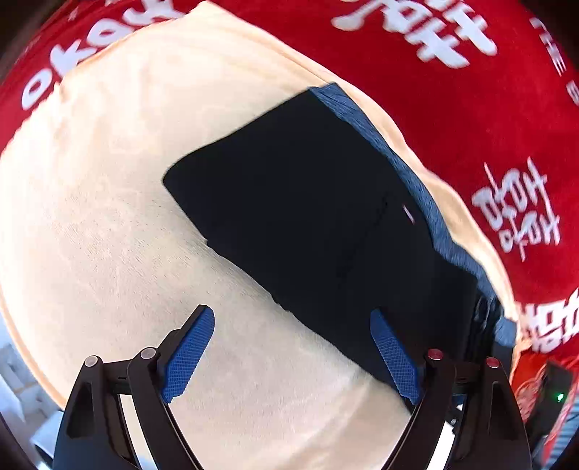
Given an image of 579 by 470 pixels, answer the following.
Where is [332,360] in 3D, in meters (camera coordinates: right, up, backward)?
(0.032, -0.090, -0.159)

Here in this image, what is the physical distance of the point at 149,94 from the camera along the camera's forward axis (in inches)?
4.83

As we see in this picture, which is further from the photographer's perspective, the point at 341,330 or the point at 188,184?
the point at 341,330

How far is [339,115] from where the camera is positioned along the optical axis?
0.158m

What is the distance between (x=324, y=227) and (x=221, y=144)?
0.084 metres

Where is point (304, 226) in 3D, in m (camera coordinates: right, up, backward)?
(0.008, 0.012, -0.137)

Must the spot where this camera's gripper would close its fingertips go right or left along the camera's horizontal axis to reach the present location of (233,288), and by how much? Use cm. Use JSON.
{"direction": "left", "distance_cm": 3.7}

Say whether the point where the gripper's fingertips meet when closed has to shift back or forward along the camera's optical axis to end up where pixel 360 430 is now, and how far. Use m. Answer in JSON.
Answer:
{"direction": "forward", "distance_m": 0.032}

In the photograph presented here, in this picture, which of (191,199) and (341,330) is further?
(341,330)

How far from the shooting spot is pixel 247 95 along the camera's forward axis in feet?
0.523

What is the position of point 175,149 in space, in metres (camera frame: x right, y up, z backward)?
(-0.079, 0.066, -0.128)

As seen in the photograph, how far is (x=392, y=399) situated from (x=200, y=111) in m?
0.327

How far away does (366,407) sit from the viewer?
16.8cm

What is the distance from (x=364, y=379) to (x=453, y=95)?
32.1cm

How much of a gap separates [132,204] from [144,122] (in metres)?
0.066

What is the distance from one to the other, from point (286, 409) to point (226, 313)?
90 millimetres

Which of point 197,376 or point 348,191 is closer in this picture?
point 197,376

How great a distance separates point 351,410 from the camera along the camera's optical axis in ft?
0.530

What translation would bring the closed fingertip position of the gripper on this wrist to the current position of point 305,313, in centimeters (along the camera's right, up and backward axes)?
(0.9, -0.8, -0.9)

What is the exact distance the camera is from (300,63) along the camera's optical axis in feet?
0.635

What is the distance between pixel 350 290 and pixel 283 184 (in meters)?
0.083

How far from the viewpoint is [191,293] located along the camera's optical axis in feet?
0.417

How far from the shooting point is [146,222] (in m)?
0.120

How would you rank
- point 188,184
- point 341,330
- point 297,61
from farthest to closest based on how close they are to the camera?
point 297,61, point 341,330, point 188,184

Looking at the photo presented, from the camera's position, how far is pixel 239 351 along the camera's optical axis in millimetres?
133

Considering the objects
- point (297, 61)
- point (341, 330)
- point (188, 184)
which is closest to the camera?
point (188, 184)

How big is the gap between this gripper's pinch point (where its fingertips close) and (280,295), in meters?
0.009
